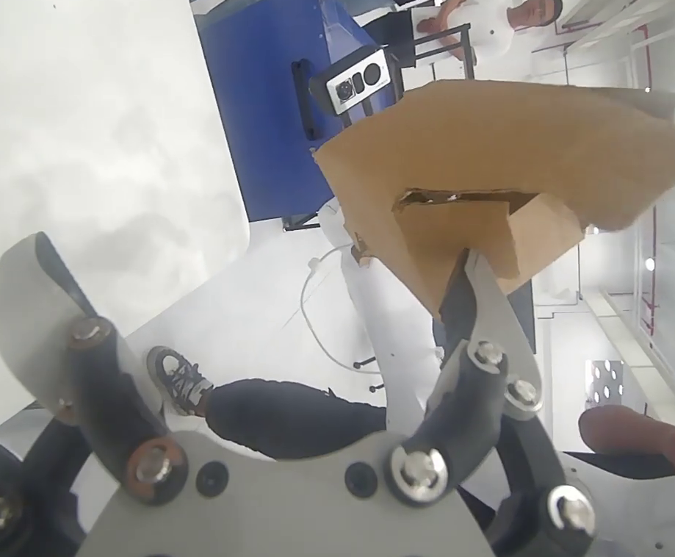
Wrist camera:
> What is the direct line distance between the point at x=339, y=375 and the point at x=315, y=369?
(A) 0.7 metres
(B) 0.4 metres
B
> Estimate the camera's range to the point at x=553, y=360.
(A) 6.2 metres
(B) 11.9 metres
A
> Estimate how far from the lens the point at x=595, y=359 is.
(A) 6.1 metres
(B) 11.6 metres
A
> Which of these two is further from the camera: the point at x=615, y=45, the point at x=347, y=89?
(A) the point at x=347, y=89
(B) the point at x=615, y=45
B
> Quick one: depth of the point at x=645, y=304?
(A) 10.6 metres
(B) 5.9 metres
B
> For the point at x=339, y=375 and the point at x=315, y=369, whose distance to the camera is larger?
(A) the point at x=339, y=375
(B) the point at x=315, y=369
A
